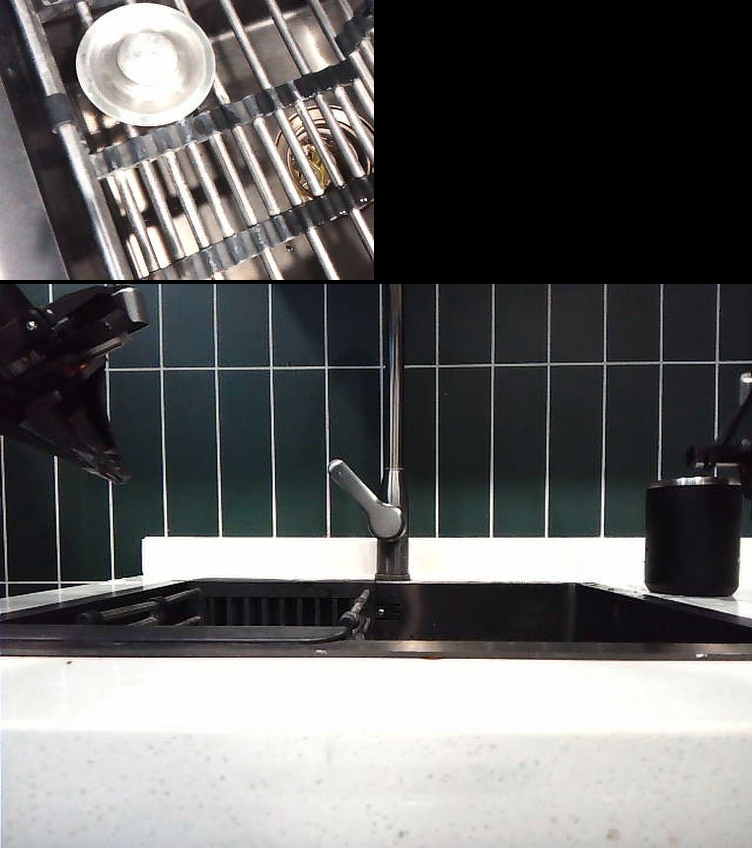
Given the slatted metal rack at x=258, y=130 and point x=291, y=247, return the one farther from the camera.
point x=291, y=247
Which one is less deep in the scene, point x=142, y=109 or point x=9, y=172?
point x=9, y=172
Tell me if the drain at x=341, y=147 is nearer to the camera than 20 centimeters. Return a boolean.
false
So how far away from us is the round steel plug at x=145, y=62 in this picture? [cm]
28.3 centimeters
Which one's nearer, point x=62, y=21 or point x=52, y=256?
point x=52, y=256
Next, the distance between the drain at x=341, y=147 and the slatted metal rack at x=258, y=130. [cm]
5.8 centimeters
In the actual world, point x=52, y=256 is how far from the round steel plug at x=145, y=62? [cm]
13.2 centimeters
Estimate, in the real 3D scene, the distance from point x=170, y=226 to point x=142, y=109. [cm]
7.3 centimeters
